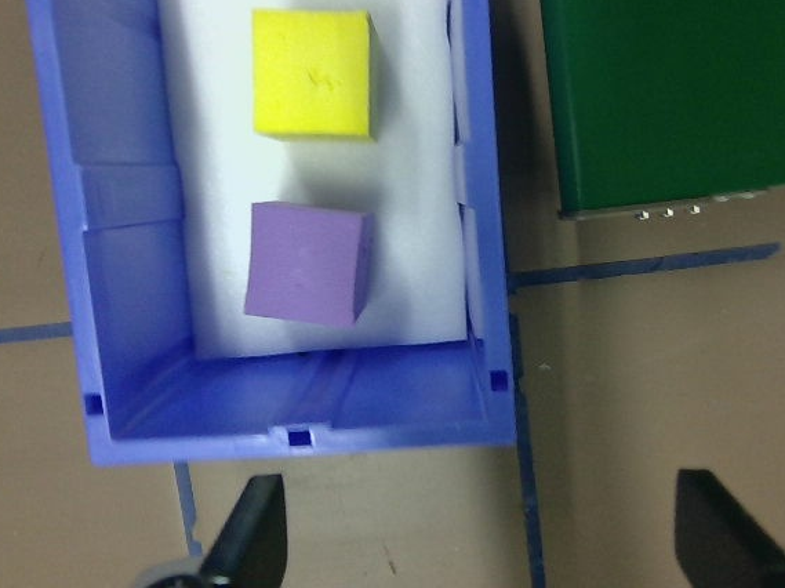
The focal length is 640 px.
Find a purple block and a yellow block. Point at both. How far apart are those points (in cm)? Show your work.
Purple block: at (308, 262), depth: about 34.0 cm
Yellow block: at (312, 75), depth: about 32.7 cm
Offset in the image plane: about 9.7 cm
Depth offset = 34.0 - 32.7 = 1.3 cm
Straight-line distance = sqrt(offset in the image plane^2 + depth offset^2) = sqrt(9.7^2 + 1.3^2) = 9.8 cm
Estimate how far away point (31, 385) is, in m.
0.446
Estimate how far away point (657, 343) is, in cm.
43.4
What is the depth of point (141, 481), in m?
0.453
